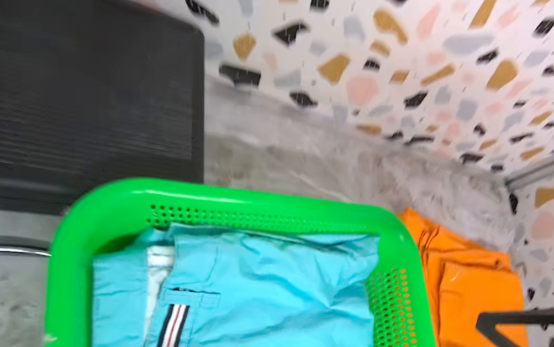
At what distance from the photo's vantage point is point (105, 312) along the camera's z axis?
31.3 centimetres

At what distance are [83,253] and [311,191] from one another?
29.6 cm

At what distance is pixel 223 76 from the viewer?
1.736ft

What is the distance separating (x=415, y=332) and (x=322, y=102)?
335 millimetres

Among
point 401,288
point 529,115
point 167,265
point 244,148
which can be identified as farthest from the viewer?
point 529,115

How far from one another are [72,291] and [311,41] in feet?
1.16

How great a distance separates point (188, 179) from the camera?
37.8 cm

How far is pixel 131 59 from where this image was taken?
400 mm

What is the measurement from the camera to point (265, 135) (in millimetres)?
523

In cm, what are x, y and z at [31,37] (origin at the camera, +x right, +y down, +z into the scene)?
(-20.4, -10.5, 36.8)

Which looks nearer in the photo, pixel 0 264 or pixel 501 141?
pixel 0 264

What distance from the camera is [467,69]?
49.8cm

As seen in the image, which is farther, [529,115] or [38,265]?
[529,115]

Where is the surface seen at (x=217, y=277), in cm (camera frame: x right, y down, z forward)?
(-5.3, 9.3, 35.5)

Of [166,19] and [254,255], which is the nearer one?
[254,255]

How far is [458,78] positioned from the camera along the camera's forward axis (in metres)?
0.52

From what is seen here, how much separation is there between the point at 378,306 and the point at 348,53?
0.30 meters

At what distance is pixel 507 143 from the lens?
2.164ft

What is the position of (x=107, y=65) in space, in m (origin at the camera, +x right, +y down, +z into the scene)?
(-0.153, -0.092, 0.387)

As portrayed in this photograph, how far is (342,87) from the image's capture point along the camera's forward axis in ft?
1.78

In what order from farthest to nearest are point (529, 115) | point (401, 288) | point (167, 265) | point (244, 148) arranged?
point (529, 115) > point (244, 148) > point (401, 288) > point (167, 265)

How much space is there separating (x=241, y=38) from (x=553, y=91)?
0.47m

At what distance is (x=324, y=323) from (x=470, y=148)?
0.47m
